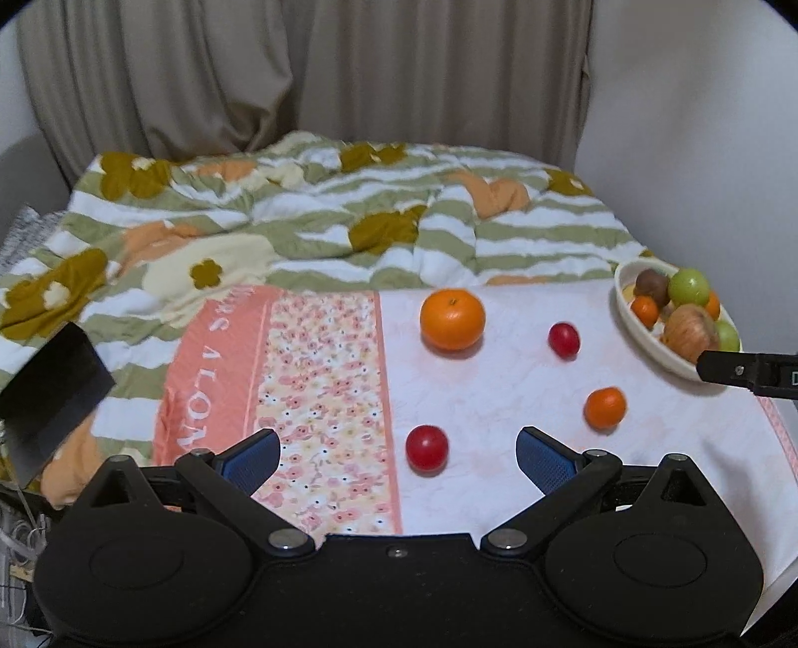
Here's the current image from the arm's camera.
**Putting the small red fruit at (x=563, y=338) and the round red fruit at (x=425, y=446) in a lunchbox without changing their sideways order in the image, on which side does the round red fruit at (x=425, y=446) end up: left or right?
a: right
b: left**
b

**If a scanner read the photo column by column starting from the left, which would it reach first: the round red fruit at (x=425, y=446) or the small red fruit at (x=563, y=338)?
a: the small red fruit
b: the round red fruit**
b

